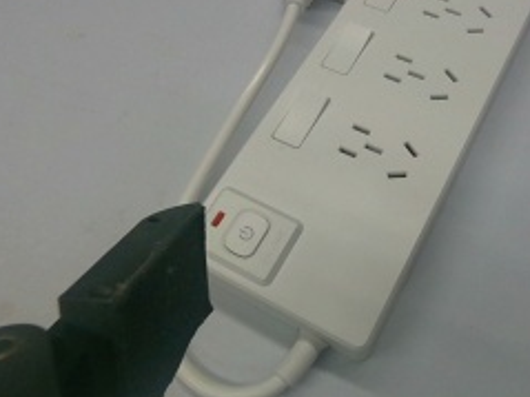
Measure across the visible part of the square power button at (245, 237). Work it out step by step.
Real size ~ 2.8 cm
Edge pixels: (231, 267), (263, 204)
Size in pixels = sqrt((263 - 231)**2 + (267 - 204)**2) = 71 px
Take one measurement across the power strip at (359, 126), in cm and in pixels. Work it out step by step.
Real size ~ 8.3 cm
Edge pixels: (285, 90), (452, 172)
Size in pixels = sqrt((452 - 285)**2 + (172 - 90)**2) = 186 px
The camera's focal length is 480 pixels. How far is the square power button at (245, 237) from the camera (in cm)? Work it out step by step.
Depth = focal length * real size / size in pixels = 480 * 2.8 / 71 = 18.9 cm
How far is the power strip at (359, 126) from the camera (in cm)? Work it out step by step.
Depth = focal length * real size / size in pixels = 480 * 8.3 / 186 = 21.4 cm
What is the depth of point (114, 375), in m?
0.067
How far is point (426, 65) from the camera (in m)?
0.223
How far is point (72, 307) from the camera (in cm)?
6.5
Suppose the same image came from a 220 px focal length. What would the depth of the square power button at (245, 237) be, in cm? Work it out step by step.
Depth = focal length * real size / size in pixels = 220 * 2.8 / 71 = 8.7 cm
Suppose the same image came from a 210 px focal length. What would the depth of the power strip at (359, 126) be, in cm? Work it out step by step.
Depth = focal length * real size / size in pixels = 210 * 8.3 / 186 = 9.4 cm
